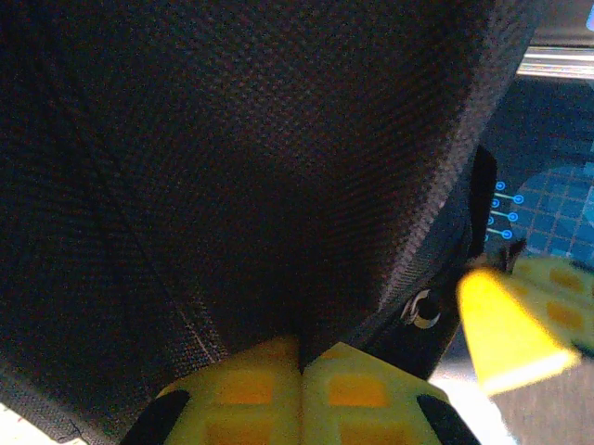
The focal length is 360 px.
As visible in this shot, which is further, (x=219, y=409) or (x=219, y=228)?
(x=219, y=228)

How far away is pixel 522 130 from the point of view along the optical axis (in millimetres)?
725

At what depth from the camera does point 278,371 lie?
7.1 centimetres

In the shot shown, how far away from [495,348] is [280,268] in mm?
81

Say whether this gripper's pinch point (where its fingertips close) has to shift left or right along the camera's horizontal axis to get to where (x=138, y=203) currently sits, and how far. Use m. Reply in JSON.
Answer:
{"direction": "left", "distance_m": 0.038}

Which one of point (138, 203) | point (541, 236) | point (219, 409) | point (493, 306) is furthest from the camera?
point (541, 236)

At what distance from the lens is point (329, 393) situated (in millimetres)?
64

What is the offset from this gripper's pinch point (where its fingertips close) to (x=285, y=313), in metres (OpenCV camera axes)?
(-0.004, -0.010, 0.004)

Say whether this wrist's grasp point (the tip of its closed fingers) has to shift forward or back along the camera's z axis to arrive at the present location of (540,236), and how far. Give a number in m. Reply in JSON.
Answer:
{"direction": "forward", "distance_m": 0.600}

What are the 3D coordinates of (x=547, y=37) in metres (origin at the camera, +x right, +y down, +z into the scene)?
(0.462, -0.341, 0.661)

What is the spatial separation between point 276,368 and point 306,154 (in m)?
0.046

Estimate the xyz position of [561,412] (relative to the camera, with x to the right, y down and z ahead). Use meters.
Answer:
(0.082, 0.059, 0.111)

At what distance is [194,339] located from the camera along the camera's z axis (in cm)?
9.8

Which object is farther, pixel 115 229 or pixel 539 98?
pixel 539 98

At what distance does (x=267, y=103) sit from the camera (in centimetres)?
7.5

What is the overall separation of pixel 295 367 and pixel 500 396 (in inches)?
3.58

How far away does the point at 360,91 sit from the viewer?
7.1cm

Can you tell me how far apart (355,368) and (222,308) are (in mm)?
41

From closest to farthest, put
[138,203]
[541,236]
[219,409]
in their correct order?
1. [219,409]
2. [138,203]
3. [541,236]

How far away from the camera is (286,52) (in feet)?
0.228

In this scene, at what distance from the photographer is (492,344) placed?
0.121m

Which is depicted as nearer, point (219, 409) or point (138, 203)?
point (219, 409)

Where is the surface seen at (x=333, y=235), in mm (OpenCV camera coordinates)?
(9, 3, 85)

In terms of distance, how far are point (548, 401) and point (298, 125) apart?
4.54 inches

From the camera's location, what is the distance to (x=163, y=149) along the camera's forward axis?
8.0 cm

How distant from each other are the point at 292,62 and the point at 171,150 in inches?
1.29

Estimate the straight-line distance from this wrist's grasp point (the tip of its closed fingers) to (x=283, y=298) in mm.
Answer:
15
